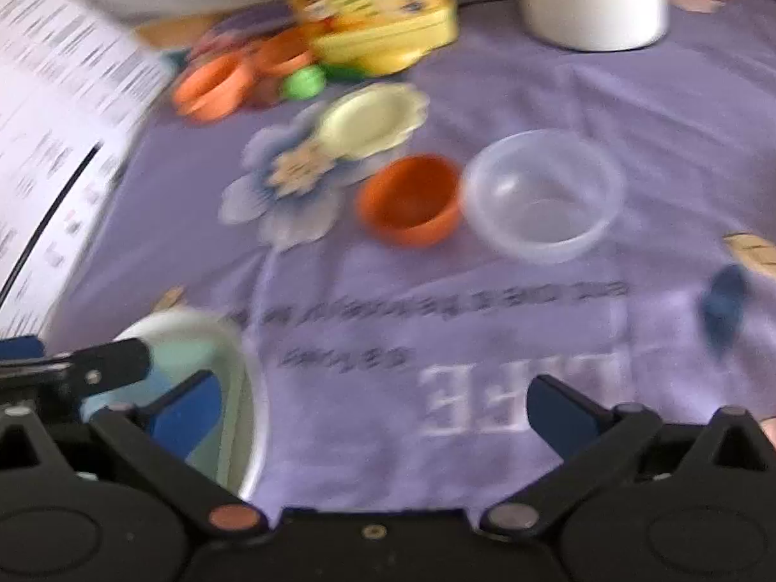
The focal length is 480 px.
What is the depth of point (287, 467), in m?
0.254
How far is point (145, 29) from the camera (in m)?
0.636
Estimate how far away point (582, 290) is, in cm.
25.3
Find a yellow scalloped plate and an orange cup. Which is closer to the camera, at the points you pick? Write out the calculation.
Yellow scalloped plate: pixel (373, 119), depth ≈ 40.5 cm
Orange cup: pixel (409, 206), depth ≈ 32.0 cm
Depths: 32.0 < 40.5
Answer: orange cup
